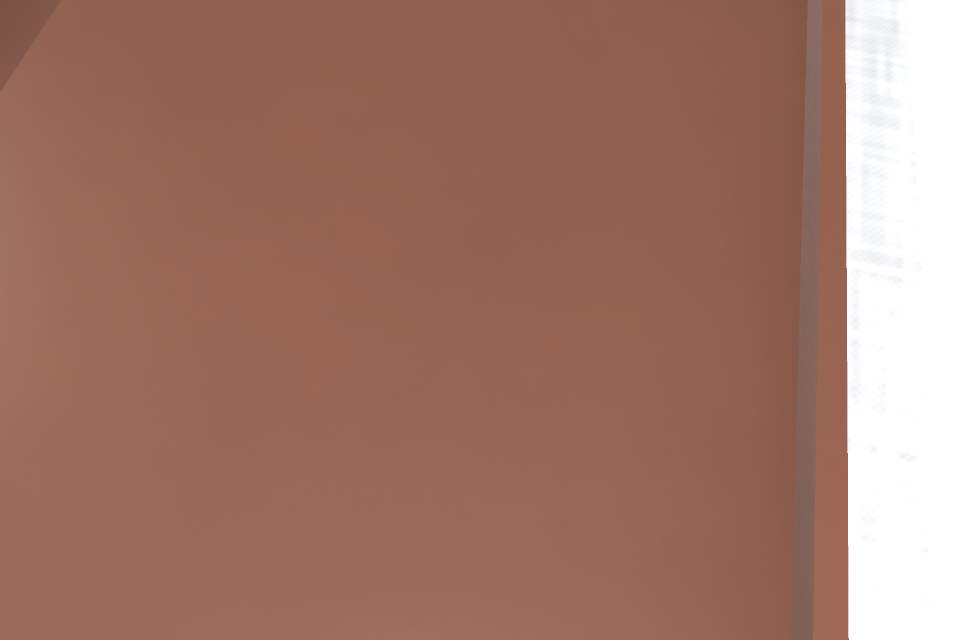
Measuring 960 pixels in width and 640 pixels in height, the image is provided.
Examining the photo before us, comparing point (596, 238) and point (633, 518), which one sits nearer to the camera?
point (633, 518)

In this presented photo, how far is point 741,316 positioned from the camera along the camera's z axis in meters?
0.252

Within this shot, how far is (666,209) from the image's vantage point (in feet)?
0.887

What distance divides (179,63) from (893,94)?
207 mm

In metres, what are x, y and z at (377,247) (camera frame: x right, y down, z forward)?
(-0.026, -0.018, 0.259)

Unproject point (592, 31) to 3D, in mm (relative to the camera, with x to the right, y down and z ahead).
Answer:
(34, -86, 308)

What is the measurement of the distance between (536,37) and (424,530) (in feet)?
0.519

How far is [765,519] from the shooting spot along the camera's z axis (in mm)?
222

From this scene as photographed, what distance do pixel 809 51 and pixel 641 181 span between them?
0.242ft

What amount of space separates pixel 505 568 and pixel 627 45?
0.166 metres

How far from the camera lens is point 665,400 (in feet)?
0.780

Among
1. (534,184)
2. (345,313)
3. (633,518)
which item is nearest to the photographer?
(633,518)

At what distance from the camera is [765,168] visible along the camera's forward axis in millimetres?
280

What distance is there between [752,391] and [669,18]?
0.131m

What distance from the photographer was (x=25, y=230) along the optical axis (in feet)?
0.839

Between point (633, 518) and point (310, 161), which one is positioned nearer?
point (633, 518)

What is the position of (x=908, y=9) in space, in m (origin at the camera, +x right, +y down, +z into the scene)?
(0.136, -0.098, 0.326)

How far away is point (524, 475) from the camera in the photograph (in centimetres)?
22.5

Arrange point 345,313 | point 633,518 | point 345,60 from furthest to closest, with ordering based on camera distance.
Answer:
point 345,60, point 345,313, point 633,518

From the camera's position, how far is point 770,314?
0.253 metres

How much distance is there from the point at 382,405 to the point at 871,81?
181 mm

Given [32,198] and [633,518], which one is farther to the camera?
[32,198]

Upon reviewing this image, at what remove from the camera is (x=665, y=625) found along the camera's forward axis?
0.208 m
